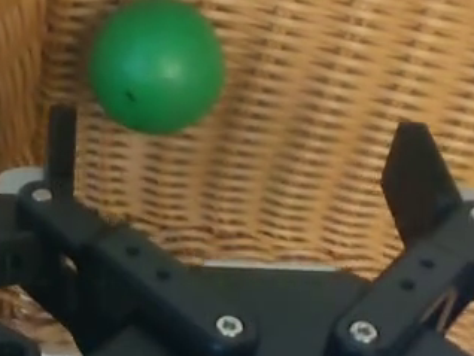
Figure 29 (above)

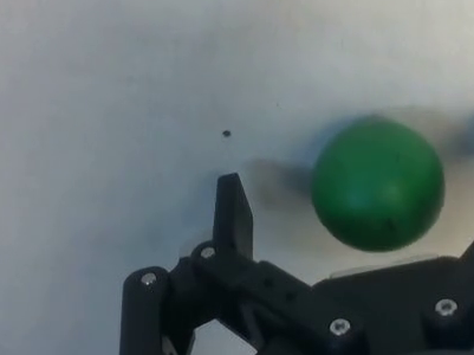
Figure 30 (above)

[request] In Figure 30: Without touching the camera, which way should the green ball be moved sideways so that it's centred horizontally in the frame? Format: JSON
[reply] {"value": "left"}
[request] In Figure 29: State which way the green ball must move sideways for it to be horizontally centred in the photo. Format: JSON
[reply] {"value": "right"}
